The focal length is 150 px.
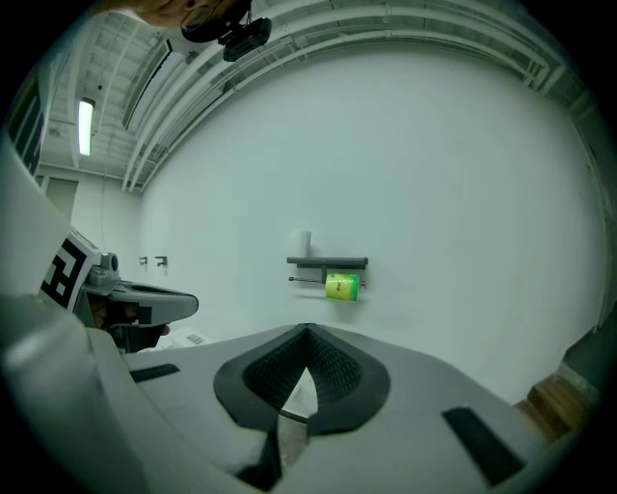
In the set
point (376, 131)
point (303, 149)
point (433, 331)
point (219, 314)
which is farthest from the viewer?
point (219, 314)

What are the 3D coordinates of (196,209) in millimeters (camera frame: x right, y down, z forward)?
(-893, -299, 970)

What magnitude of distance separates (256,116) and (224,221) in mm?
749

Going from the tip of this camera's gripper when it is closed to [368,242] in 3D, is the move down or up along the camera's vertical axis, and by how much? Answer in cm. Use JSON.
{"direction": "up", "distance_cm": 7.1}

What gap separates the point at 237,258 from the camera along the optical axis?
0.759 metres

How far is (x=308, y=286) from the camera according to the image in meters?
0.603

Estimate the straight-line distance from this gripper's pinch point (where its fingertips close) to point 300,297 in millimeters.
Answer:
537

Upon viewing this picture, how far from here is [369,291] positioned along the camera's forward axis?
51.2cm

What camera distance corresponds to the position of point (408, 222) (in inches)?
18.05

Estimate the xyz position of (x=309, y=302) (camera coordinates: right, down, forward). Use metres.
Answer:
(0.006, 0.236, 0.599)

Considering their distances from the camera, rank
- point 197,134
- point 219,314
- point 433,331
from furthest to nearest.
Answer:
point 197,134
point 219,314
point 433,331

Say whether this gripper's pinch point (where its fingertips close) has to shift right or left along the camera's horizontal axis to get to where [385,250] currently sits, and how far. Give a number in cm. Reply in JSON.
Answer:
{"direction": "right", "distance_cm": 28.6}

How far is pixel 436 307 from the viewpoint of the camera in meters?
0.406

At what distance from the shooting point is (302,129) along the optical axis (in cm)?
62.3

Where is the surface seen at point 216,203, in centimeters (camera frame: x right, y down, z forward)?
(-61.5, -29.6, 85.6)

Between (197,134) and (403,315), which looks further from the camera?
(197,134)

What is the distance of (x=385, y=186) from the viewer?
489 mm

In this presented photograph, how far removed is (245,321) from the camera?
0.741 metres

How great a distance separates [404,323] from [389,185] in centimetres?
52.2

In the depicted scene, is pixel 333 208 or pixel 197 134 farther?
pixel 197 134

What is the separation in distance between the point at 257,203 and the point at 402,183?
0.661 m

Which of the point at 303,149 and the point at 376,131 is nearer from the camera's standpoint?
the point at 376,131

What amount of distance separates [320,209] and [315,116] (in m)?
0.519

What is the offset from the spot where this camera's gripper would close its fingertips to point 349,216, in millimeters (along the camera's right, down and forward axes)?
(165, -172, 436)

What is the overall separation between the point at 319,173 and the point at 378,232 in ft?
1.141

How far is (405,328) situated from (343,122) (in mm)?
919

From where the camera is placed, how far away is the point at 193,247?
3.211 feet
